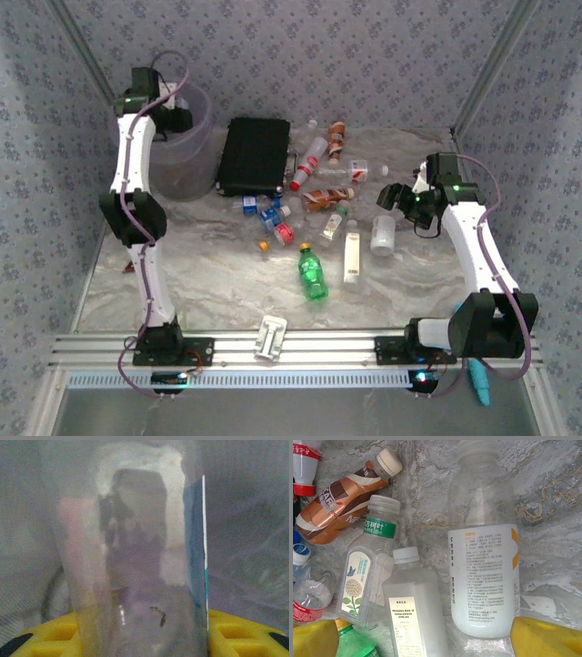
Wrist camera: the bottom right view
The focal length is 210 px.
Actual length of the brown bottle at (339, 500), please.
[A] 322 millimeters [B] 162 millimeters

[B]

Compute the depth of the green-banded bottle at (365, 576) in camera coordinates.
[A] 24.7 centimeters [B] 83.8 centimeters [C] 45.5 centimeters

[A]

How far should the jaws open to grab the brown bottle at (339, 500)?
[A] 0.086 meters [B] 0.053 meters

[B]

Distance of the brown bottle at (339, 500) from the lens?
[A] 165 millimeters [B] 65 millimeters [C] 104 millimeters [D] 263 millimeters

[D]

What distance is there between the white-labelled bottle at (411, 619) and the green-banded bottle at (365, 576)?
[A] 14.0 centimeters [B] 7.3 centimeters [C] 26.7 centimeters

[B]

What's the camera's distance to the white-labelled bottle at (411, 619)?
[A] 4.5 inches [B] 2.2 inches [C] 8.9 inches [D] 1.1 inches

[C]

